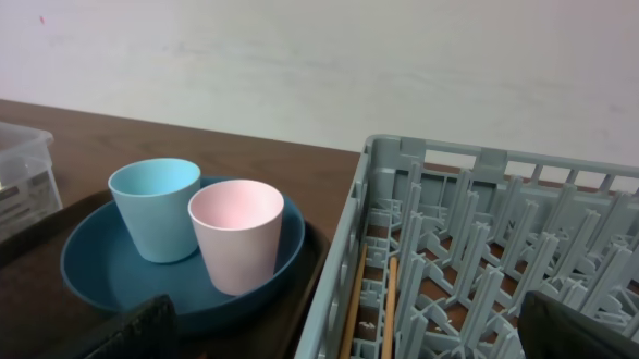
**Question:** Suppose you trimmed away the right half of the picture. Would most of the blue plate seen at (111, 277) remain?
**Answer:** yes

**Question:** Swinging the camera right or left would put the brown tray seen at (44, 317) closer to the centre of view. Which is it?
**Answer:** left

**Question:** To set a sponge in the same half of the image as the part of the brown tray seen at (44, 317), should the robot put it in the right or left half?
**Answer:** left

